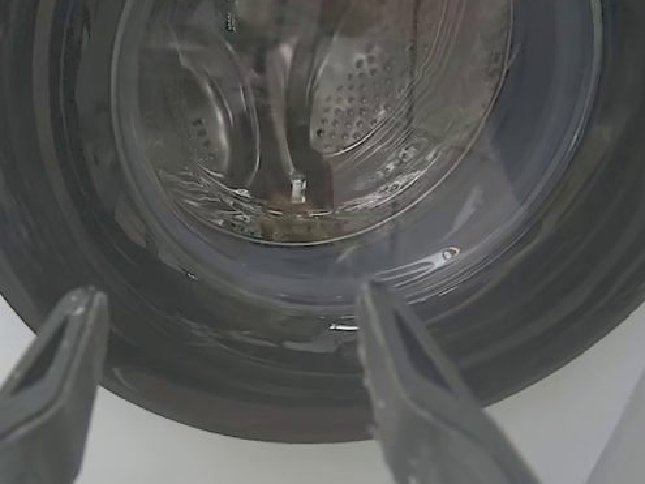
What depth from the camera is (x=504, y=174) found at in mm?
485

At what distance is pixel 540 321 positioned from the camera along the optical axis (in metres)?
0.495

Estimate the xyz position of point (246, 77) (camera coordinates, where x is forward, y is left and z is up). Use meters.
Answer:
(0.439, 0.052, 0.113)

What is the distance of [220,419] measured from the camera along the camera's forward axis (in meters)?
0.474

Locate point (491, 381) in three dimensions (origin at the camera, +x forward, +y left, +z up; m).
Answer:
(0.500, -0.127, -0.106)

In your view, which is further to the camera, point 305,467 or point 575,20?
point 305,467

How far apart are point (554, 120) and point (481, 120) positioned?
0.178 ft

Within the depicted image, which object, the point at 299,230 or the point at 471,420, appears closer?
the point at 471,420

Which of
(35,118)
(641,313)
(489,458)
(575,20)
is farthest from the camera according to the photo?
(641,313)

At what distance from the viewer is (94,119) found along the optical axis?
37.1 cm

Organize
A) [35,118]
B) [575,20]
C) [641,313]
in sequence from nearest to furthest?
[35,118] < [575,20] < [641,313]

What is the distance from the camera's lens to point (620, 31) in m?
0.416

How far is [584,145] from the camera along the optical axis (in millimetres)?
452

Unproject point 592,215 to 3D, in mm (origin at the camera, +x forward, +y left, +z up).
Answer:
(469, -186, 18)

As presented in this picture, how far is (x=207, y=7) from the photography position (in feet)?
1.298

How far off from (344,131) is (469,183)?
0.104 meters

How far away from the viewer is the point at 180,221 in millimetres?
441

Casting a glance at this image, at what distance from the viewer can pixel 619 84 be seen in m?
0.431

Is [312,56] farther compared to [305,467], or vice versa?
[305,467]

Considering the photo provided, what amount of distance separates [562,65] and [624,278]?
0.520 ft

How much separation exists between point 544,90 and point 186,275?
0.276 m

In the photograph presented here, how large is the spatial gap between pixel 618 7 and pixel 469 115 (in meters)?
0.120

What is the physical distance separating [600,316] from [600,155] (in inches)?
4.77
